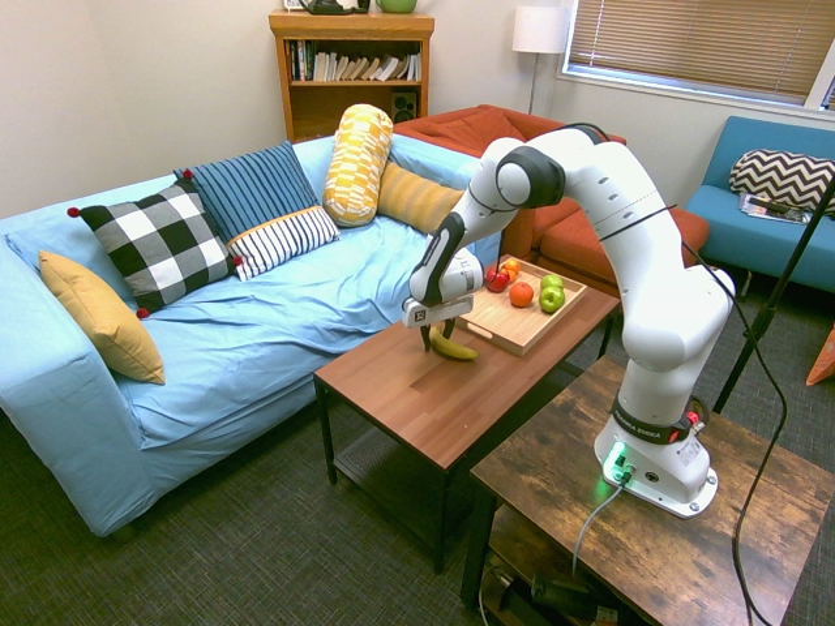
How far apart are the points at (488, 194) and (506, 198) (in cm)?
3.6
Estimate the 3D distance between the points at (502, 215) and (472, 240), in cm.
7.9
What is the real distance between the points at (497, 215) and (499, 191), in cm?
5.6
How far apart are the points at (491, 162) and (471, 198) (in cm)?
8.6
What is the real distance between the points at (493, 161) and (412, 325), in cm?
51.4
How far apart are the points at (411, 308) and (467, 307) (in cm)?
17.1
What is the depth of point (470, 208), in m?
1.02
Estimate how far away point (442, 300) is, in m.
1.16
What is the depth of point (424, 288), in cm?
114.8
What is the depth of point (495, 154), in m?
0.95
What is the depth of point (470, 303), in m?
1.38
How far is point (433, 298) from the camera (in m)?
1.15
